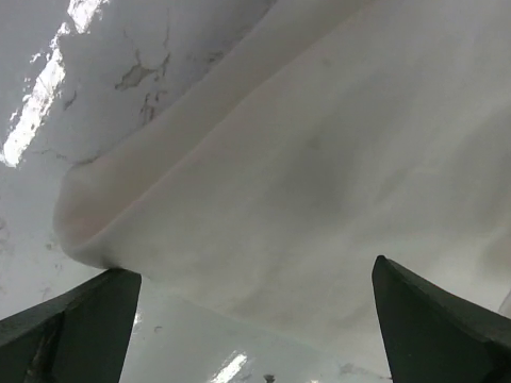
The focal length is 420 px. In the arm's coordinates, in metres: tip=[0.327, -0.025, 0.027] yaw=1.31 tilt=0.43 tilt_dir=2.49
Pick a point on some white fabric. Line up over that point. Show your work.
White fabric: pixel (399, 116)
Spot straight below the gripper: (245, 245)
Gap right in the image ≈ 0.055 m
Gap up in the image ≈ 0.050 m
Image right, in the arm's axes = (cos(yaw), sin(yaw)) = (cos(1.31), sin(1.31)) = (0.258, 0.966)
Image up, in the arm's axes = (-sin(yaw), cos(yaw)) = (-0.966, 0.258)
Move = gap right × image right + gap up × image up = 0.055 × (0.258, 0.966) + 0.050 × (-0.966, 0.258) = (-0.034, 0.066) m
New position = tip + move = (0.327, -0.025) + (-0.034, 0.066) = (0.293, 0.041) m
Distance to move = √((-0.034)² + 0.066²) = 0.074 m
Lined up already (within 0.02 m)? 0.074 ≥ 0.02, so no
